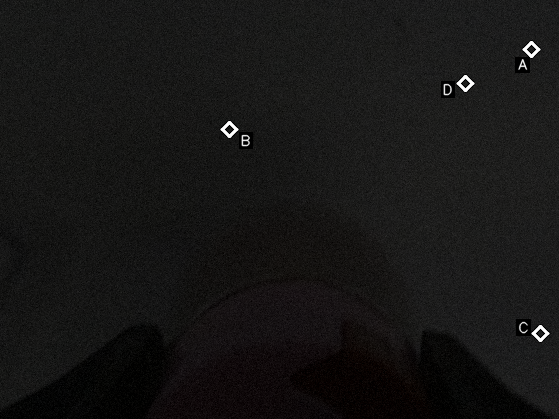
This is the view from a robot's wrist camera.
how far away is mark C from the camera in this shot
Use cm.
29.7
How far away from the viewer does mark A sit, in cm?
29.3
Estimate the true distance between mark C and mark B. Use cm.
14.9
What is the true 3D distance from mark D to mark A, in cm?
2.9
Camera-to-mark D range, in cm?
29.5
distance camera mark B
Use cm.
30.2
